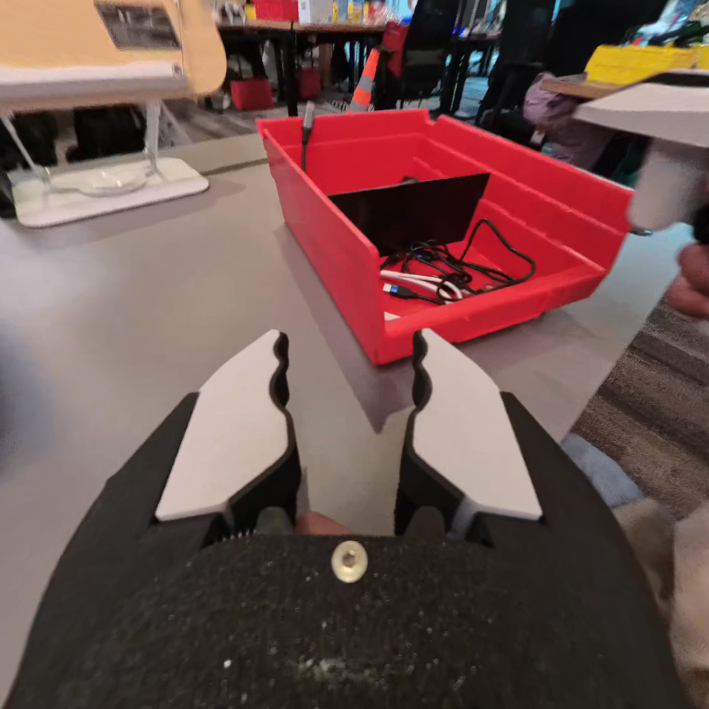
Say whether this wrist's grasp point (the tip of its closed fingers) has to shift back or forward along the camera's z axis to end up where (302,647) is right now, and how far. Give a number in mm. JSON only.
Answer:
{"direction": "back", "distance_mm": 103}

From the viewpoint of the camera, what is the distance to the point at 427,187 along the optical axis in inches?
11.26

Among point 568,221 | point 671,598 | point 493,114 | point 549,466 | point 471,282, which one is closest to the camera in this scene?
point 549,466

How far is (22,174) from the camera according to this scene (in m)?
0.449

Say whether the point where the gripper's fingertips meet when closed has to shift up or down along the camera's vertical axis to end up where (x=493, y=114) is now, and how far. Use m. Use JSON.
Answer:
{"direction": "up", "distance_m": 1.463}

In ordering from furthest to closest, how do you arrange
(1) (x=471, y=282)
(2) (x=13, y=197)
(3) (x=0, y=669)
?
(2) (x=13, y=197) → (1) (x=471, y=282) → (3) (x=0, y=669)

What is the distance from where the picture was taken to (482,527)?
0.060m

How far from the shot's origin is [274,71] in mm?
4048

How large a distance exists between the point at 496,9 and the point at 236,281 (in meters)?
5.252

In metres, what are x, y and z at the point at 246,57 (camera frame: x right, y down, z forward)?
(-1.289, -3.529, 3.538)

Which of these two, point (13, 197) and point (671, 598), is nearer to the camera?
point (671, 598)

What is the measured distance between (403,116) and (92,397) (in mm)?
428

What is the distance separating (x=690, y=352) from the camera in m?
1.175

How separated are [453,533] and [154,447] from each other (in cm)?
7.4

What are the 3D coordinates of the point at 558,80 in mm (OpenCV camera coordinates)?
(860, -1152, 1251)

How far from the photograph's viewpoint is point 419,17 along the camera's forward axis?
207.5 centimetres

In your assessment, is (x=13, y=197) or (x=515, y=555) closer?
(x=515, y=555)

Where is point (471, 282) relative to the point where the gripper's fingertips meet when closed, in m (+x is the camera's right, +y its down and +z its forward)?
(0.121, -0.064, 0.162)

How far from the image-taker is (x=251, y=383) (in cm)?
9.4

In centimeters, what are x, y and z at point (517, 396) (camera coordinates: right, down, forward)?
(11.9, 3.0, 21.7)

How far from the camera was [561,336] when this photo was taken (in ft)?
0.849

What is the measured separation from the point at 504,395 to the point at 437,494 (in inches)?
1.55

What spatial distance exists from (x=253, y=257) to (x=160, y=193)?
22.2 centimetres

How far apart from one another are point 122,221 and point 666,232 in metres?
0.703

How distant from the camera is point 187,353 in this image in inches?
9.17

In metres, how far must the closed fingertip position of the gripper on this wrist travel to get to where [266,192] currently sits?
0.396
